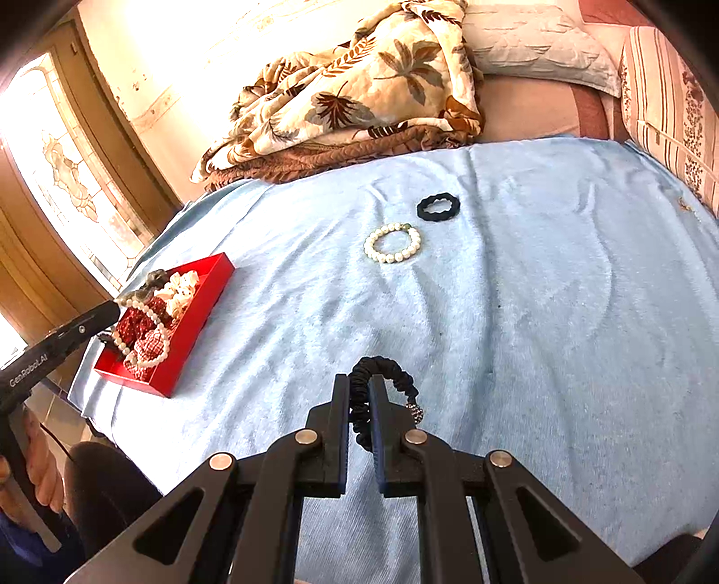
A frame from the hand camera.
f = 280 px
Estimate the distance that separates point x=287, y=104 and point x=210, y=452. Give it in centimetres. Approximately 71.2 cm
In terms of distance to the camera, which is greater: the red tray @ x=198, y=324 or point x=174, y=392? The red tray @ x=198, y=324
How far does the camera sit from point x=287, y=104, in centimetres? Approximately 52.4 cm
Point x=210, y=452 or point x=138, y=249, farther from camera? Point x=138, y=249
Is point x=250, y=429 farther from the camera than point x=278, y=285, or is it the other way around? Point x=278, y=285
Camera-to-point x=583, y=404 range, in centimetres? Approximately 13.2 cm
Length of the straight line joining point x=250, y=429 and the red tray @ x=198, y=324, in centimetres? Approximately 19.1 cm
